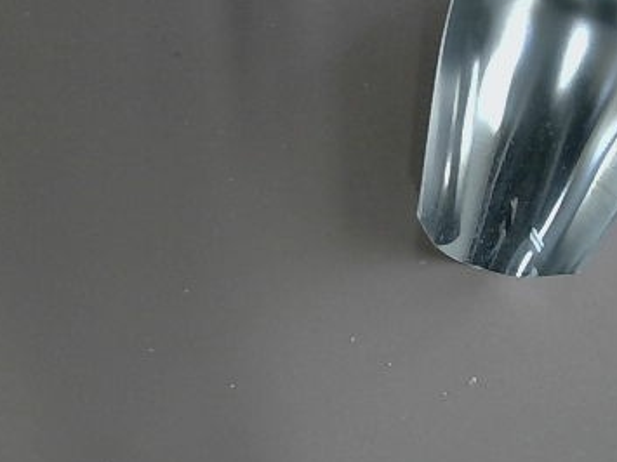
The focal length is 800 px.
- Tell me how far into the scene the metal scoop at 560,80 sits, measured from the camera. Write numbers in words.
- Thirty-one centimetres
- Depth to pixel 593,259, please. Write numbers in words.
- Thirty-three centimetres
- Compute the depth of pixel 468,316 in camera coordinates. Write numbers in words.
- Thirty-three centimetres
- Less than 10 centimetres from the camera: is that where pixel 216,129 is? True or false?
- False
